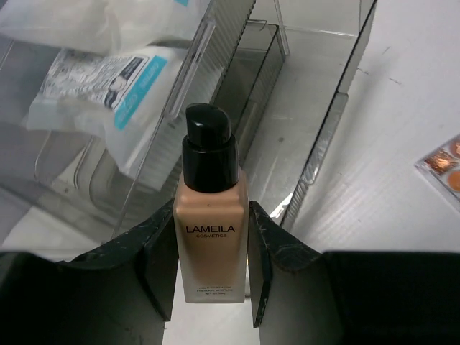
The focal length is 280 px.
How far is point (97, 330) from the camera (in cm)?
5.9
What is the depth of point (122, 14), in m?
0.200
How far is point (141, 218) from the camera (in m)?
0.192
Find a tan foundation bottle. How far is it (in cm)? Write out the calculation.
Location: (211, 204)
Endpoints: (175, 203), (248, 203)
Span in the image = 248 - 175 = 73 px
Real span ~ 3.0 cm
Depth = focal length * real span / span in the image = 280 * 3.0 / 73 = 11.5 cm
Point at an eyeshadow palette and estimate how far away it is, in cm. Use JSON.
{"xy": [440, 167], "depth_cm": 24.9}
